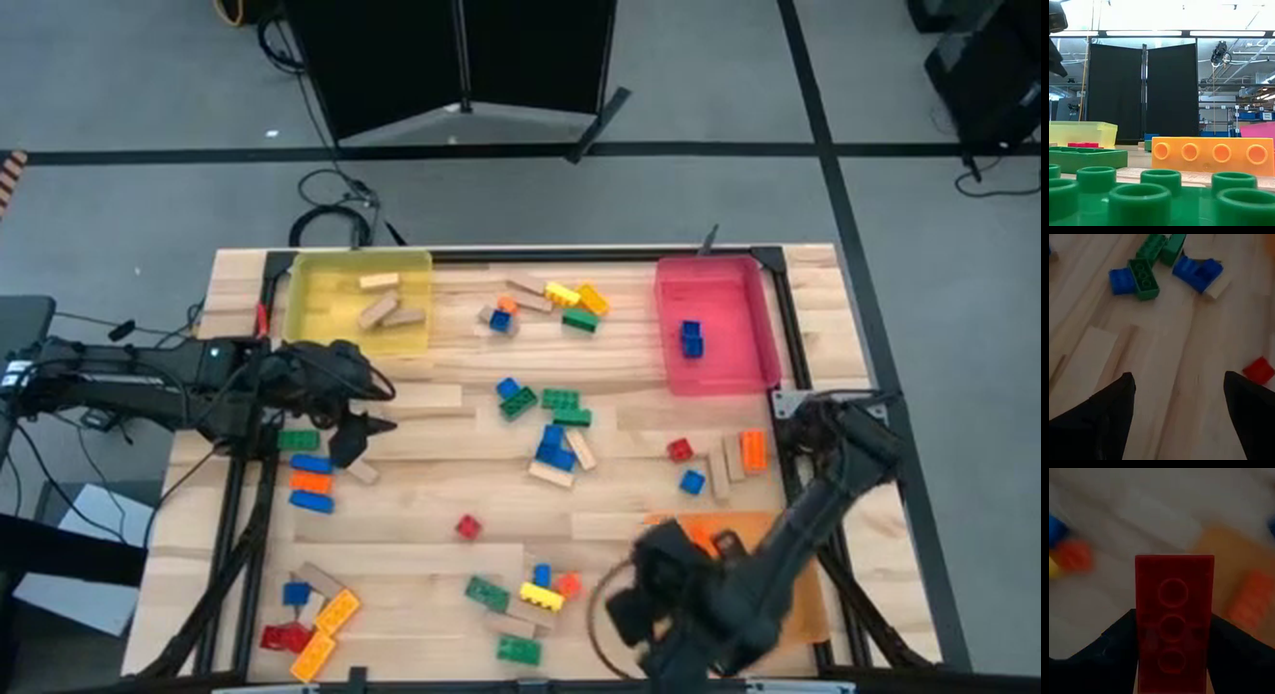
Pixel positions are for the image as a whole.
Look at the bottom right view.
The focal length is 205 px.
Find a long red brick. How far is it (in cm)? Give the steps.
Position in the image: (1173, 593)
Endpoints: (1136, 624), (1209, 624)
Apparent size = 1209 - 1136 = 73 px
True size: about 3.1 cm
Depth = focal length * true size / apparent size = 205 * 3.1 / 73 = 8.7 cm
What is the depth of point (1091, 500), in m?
0.26
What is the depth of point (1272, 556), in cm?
26.1
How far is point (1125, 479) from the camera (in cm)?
26.0
